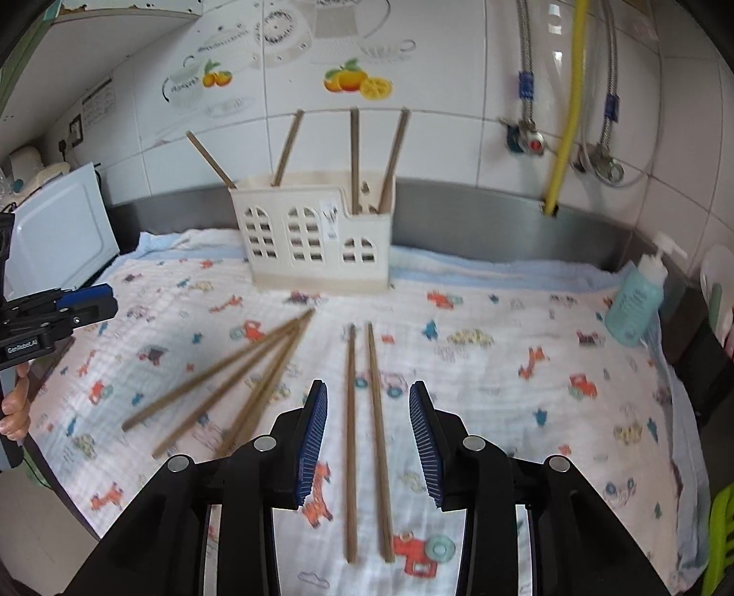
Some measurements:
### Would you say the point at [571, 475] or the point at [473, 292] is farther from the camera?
the point at [473, 292]

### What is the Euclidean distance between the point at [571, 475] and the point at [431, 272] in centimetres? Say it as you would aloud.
thirty-seven centimetres

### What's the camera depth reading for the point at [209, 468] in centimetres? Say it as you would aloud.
six centimetres

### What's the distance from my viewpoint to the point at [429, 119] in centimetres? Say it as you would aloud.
thirty-six centimetres

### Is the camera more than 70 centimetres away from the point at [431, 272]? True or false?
false

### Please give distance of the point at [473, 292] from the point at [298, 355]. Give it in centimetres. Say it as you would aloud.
twenty-four centimetres

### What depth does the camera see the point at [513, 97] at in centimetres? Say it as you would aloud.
thirty-one centimetres

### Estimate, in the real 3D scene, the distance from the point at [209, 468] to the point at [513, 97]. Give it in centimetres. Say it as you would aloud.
forty-nine centimetres

